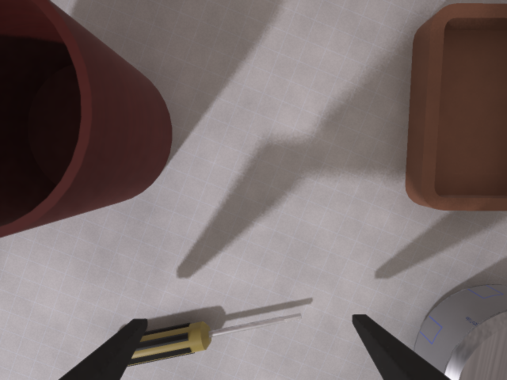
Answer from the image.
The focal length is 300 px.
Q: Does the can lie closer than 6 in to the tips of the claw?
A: Yep.
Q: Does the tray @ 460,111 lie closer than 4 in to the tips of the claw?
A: Nope.
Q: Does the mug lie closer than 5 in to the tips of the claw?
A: Nope.
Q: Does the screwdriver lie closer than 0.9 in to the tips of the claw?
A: Nope.
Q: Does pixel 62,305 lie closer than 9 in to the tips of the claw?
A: Yep.
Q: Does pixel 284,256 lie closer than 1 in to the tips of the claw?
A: Nope.
